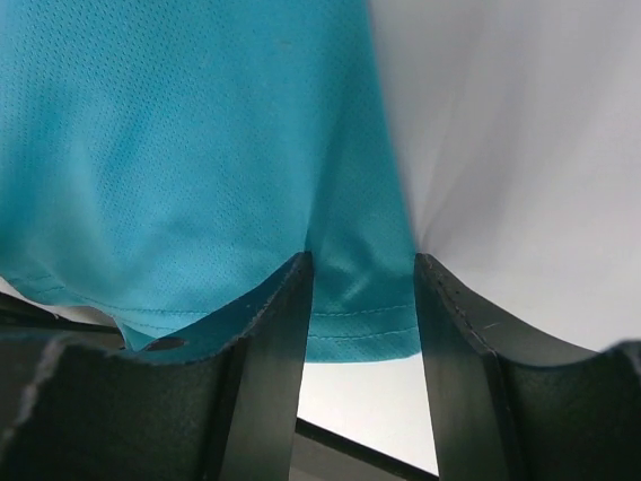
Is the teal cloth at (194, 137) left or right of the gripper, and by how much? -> Left: 6.0 centimetres
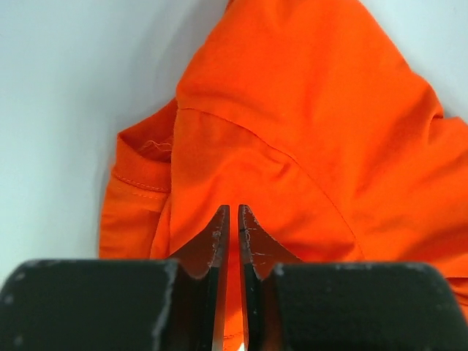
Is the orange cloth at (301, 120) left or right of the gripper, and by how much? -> Right: 4.4 centimetres
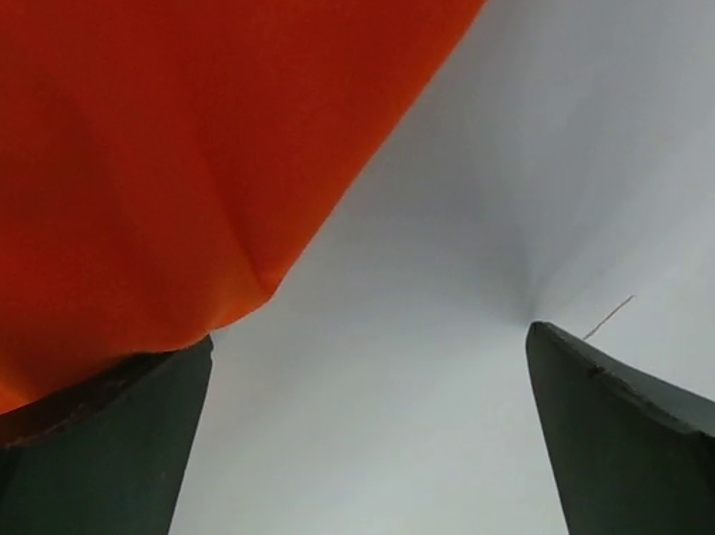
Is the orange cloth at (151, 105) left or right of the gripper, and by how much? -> Left: 3.7 centimetres
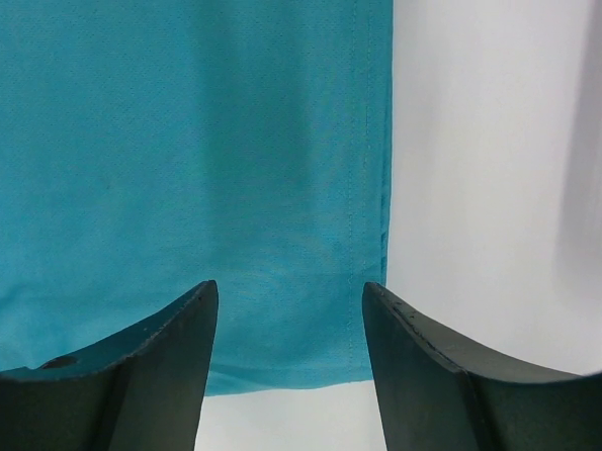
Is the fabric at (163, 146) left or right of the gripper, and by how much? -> Left: 6.7 centimetres
